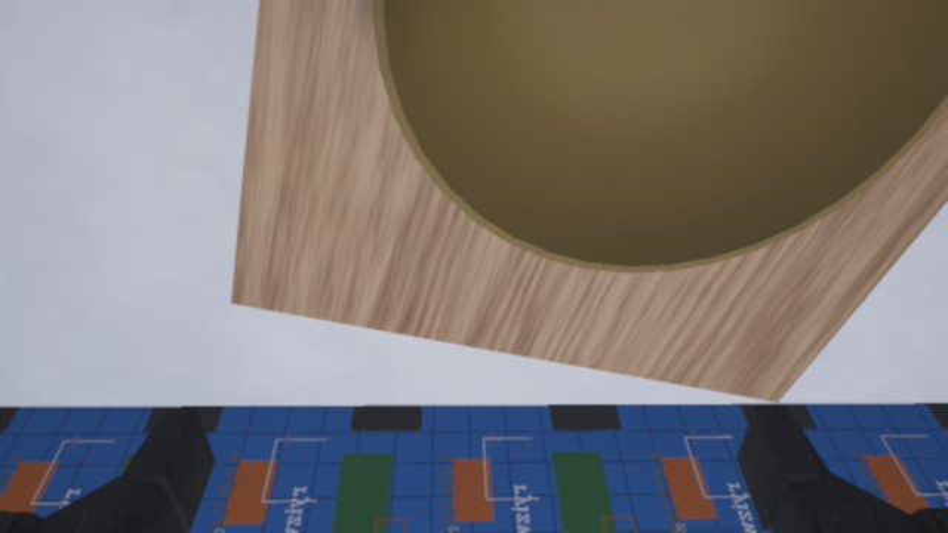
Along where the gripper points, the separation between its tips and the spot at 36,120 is 16.1 centimeters.
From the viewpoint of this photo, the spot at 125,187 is 28.1 centimeters away.
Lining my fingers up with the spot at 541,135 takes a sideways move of 2.5 centimeters to the right.
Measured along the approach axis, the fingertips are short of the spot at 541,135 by 14.9 centimeters.
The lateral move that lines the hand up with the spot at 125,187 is 14.2 centimeters to the left.
